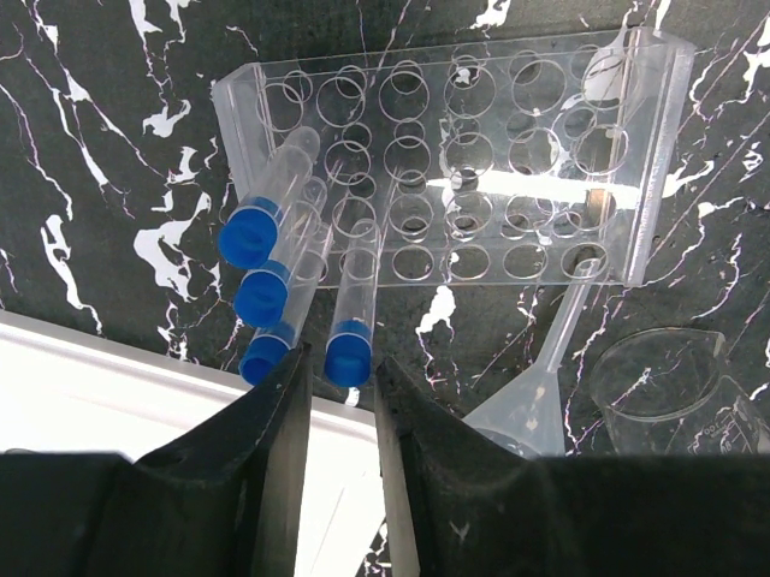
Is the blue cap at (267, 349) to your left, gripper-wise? yes
